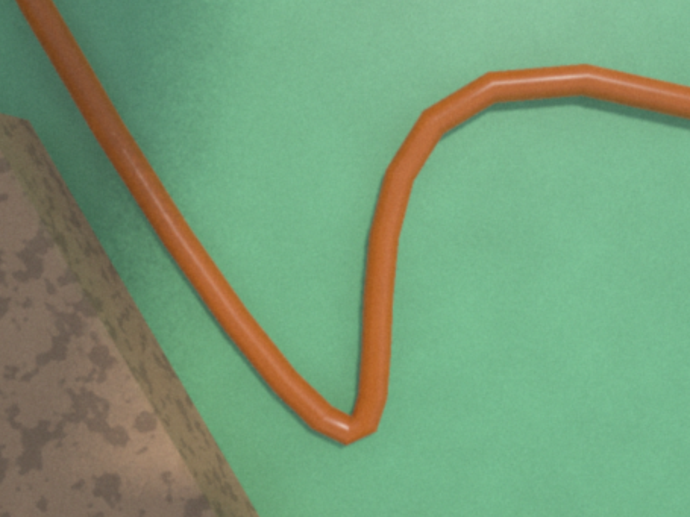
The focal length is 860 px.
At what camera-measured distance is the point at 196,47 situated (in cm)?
16.0

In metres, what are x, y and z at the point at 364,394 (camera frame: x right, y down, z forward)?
(0.004, 0.025, 0.159)

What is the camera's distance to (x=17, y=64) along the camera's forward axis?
0.161 m

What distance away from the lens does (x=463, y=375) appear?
164 mm

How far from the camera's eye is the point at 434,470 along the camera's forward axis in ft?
0.542

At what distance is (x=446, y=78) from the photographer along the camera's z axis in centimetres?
16.0

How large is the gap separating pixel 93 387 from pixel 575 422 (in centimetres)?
8.9

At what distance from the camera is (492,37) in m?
0.160

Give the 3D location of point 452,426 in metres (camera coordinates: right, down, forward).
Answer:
(0.021, 0.033, 0.165)

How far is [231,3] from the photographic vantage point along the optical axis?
160 millimetres

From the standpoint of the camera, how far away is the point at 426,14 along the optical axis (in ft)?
0.523

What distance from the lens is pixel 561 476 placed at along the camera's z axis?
0.165 metres

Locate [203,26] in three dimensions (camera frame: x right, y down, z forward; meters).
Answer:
(-0.025, -0.042, 0.160)
